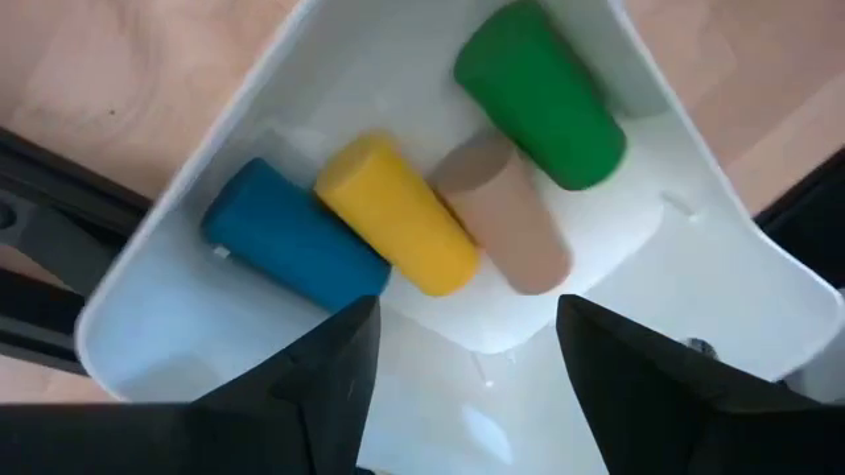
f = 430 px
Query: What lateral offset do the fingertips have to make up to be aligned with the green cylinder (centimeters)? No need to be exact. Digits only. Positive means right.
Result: +2
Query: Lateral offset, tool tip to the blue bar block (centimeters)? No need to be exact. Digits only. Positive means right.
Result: -6
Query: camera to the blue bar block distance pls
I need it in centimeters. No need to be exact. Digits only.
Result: 14
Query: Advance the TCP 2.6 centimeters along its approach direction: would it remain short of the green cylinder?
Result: Yes
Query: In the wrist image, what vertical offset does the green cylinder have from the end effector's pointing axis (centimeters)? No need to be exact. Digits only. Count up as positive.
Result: +6
